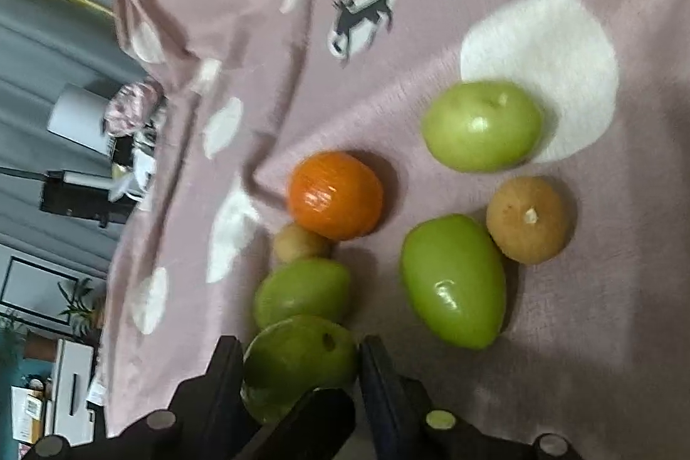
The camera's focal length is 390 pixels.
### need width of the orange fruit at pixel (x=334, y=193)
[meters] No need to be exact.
About 0.04 meters.

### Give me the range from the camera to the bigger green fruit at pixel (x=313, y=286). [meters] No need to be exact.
Close to 0.16 meters.

